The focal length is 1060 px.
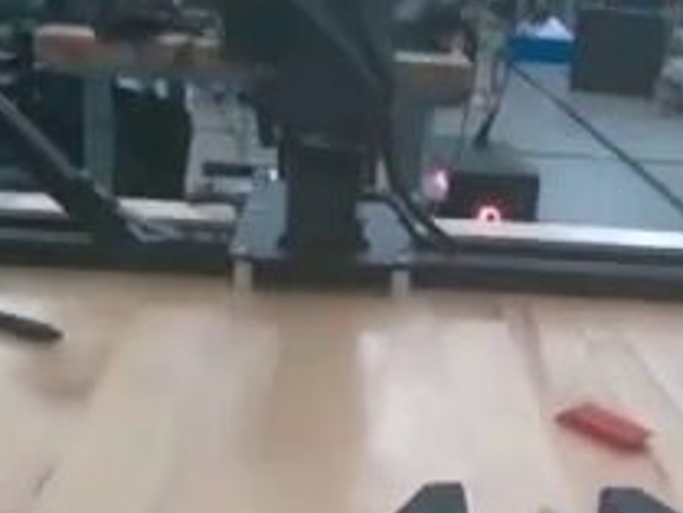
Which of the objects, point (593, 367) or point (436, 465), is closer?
point (436, 465)

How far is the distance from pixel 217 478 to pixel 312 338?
182mm

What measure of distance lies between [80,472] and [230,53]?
20.0 centimetres

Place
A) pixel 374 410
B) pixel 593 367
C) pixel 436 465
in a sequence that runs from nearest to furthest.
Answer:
pixel 436 465
pixel 374 410
pixel 593 367

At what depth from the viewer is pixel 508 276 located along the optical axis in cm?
75.2

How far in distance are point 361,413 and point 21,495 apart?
17.6 cm

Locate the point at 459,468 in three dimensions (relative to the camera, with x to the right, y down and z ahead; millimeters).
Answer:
(57, 102, 492)

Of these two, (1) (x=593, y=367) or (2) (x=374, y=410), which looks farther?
(1) (x=593, y=367)

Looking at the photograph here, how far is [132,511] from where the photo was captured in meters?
0.447

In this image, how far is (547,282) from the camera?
29.57 inches

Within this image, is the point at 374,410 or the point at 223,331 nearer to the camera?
the point at 374,410

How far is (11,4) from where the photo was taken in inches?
95.38

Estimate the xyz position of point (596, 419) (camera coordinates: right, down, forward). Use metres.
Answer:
(0.135, 0.086, 0.538)

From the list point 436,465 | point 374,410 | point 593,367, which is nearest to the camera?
point 436,465

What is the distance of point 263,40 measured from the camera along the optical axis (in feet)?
1.573

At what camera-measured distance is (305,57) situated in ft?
1.548

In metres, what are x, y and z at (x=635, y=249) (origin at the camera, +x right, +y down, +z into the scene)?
(0.229, -0.005, 0.802)

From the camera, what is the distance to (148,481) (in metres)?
0.472

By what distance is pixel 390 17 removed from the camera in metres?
0.483

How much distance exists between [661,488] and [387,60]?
0.235 metres

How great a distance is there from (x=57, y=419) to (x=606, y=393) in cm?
29.7

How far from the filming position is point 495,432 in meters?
0.532

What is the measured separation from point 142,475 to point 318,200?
0.310 meters
